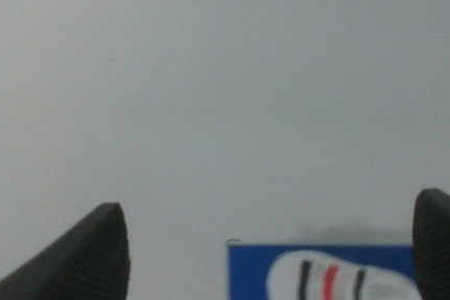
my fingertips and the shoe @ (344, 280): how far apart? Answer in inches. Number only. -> 12.3
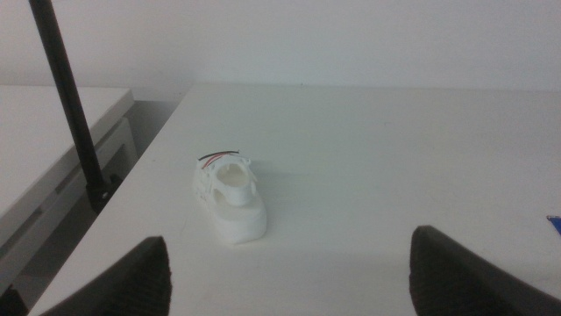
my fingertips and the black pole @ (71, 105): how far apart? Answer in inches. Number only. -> 15.6
